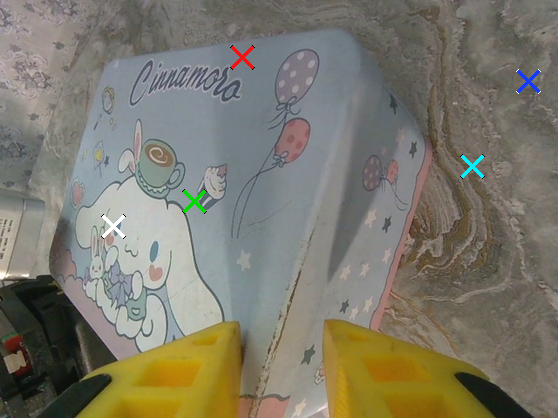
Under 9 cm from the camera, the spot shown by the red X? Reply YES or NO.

NO

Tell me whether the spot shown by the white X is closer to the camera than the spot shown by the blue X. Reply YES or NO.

NO

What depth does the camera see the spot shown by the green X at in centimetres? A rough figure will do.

12 cm

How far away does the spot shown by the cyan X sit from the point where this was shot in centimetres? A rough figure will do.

13 cm

